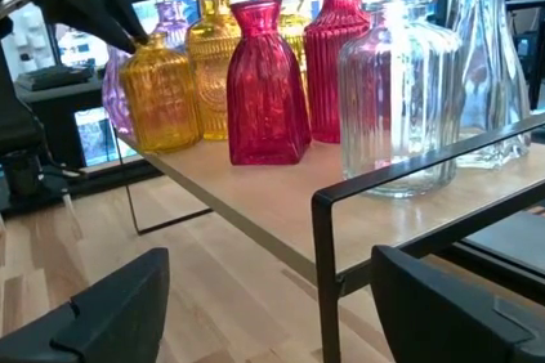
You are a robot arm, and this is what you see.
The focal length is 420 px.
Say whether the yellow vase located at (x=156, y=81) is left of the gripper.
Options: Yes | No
Yes
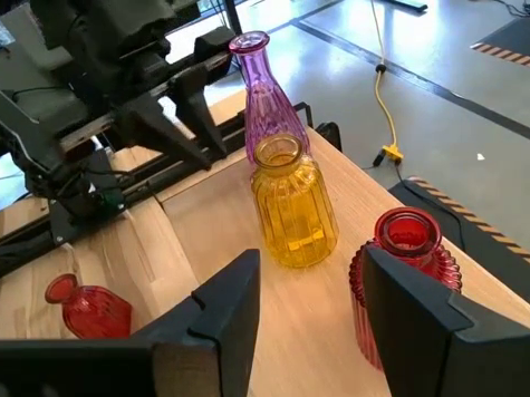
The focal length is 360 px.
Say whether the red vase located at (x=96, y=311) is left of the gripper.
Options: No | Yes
Yes
